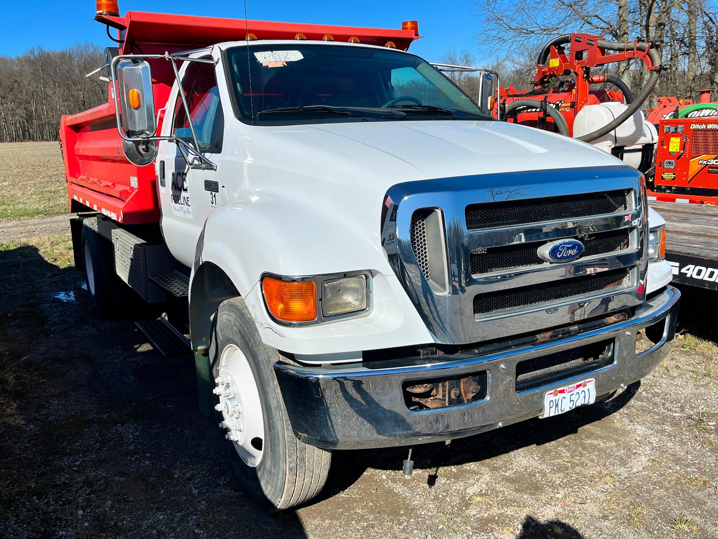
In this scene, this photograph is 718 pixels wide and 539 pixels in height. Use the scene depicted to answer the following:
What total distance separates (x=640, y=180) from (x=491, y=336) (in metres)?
1.11

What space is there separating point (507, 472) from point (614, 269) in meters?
1.33

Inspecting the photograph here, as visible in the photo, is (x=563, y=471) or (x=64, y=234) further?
(x=64, y=234)

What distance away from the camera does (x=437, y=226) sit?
8.00 ft

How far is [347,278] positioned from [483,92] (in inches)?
113

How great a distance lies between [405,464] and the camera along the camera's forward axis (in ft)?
9.20

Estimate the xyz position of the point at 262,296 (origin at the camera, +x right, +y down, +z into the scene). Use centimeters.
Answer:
(-41, 12, 259)

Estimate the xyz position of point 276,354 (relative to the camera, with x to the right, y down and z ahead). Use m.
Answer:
(-0.36, 0.37, 2.63)

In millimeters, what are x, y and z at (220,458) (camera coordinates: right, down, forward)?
(-829, 1131, 3638)

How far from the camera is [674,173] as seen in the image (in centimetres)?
909

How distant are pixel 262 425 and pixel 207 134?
6.14ft

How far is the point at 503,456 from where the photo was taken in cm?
364

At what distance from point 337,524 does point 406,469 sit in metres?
0.52

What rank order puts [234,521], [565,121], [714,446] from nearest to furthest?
[234,521] → [714,446] → [565,121]

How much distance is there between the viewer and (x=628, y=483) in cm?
333

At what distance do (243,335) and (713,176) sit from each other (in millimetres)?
8029

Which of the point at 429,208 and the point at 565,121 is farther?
the point at 565,121

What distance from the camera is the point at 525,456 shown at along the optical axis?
11.9ft

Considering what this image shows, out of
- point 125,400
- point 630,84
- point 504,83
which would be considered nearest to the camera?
point 125,400

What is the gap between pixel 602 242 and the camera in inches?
113

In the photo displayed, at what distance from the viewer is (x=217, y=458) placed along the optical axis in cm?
364

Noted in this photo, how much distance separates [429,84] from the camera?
4.24m

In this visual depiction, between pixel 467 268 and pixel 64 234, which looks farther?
pixel 64 234
